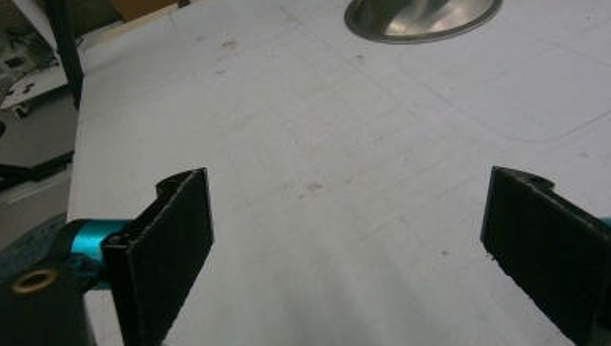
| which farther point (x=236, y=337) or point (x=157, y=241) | point (x=236, y=337) |
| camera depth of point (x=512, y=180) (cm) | 8.4 |
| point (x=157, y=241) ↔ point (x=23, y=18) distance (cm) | 284.1 |
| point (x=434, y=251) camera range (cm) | 16.8 |
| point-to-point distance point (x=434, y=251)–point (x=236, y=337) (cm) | 10.3 |
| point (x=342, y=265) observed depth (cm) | 17.4 |
